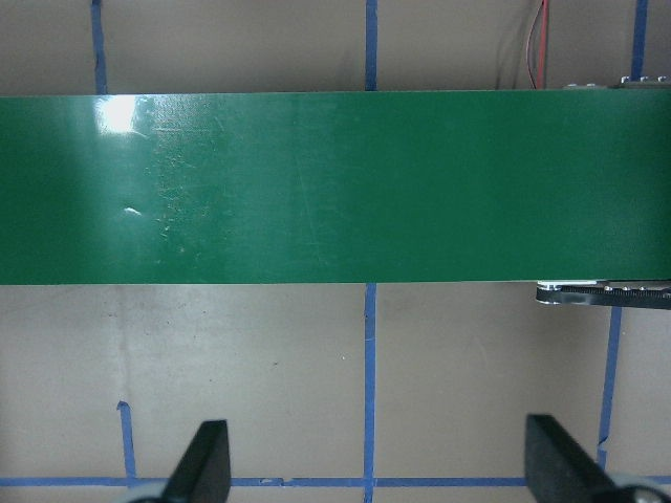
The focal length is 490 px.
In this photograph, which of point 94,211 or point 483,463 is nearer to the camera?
point 94,211

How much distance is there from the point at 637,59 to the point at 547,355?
28.4cm

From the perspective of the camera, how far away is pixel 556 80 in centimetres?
43.4

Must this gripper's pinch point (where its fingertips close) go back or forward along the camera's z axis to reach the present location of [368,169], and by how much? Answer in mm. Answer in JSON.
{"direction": "forward", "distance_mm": 220}

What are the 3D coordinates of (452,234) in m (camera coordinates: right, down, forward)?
(0.091, -0.014, 0.386)

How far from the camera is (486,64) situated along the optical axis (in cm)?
43.3

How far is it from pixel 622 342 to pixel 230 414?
0.394 m

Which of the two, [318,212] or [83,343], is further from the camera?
[83,343]

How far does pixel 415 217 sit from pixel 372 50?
0.161m

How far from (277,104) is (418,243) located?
15.4cm

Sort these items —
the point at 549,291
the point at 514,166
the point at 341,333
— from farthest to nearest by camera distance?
the point at 341,333 → the point at 549,291 → the point at 514,166

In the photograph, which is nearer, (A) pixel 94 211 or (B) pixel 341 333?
(A) pixel 94 211

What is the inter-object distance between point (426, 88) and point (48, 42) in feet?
1.115

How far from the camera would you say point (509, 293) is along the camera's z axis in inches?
18.39

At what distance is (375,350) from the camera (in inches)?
18.85

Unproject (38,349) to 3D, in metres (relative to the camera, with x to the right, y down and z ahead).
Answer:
(-0.297, 0.097, 0.482)

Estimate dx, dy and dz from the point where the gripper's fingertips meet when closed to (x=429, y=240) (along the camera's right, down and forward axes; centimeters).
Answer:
(6.1, -6.6, 22.7)

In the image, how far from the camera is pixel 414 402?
1.601ft

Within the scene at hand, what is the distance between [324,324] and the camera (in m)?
0.475

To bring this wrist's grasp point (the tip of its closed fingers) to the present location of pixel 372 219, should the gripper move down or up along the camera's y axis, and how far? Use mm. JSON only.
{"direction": "up", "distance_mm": 83}

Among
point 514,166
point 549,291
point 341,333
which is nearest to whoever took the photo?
point 514,166

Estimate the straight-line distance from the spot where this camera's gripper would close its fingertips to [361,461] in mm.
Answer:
374

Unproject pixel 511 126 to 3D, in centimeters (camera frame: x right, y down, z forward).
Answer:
(13.3, -9.6, 37.3)

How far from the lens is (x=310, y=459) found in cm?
50.0

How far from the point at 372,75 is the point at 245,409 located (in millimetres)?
344

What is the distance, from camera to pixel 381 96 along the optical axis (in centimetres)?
37.1

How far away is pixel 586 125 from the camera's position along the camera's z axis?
0.372 m
